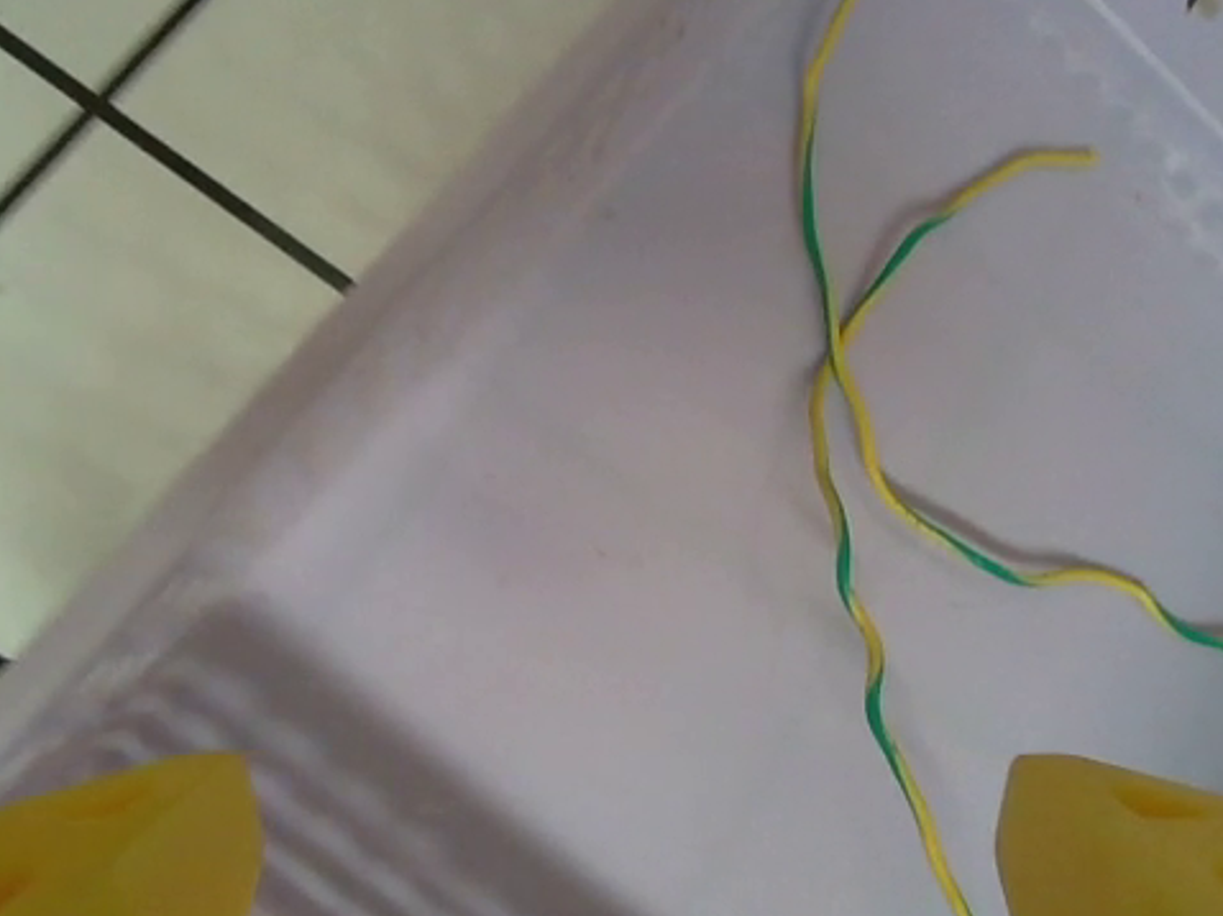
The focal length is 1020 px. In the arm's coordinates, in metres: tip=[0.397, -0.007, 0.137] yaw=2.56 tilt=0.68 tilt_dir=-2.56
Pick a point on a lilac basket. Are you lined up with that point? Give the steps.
Lilac basket: at (518, 582)
Where the gripper would land if lowered vertically: (444, 684)
Offset right in the picture ≈ 0.015 m
Offset up in the picture ≈ 0.021 m
Picture right, in the arm's axes = (cos(yaw), sin(yaw)) = (cos(2.56), sin(2.56)) = (-0.836, 0.549)
Picture up, in the arm's axes = (-sin(yaw), cos(yaw)) = (-0.549, -0.836)
Move = offset right * picture right + offset up * picture up = 0.015 * (-0.836, 0.549) + 0.021 * (-0.549, -0.836) = (-0.024, -0.009) m
New position = tip + move = (0.397, -0.007) + (-0.024, -0.009) = (0.373, -0.016) m
Length of the move = sqrt((-0.024)^2 + (-0.009)^2) = 0.026 m
Lined up (within 0.02 m)? 0.026 >= 0.02, so no
